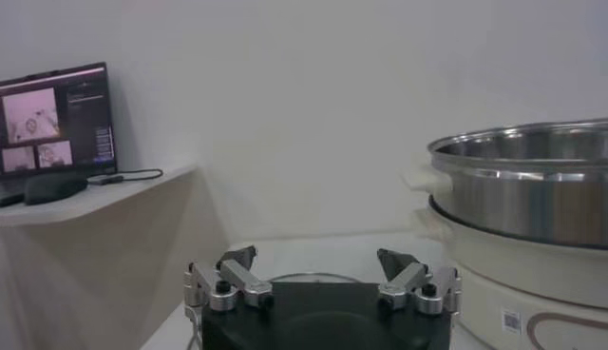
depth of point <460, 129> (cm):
63.0
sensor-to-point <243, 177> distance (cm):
73.9
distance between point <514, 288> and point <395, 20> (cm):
53.1
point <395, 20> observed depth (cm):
62.2
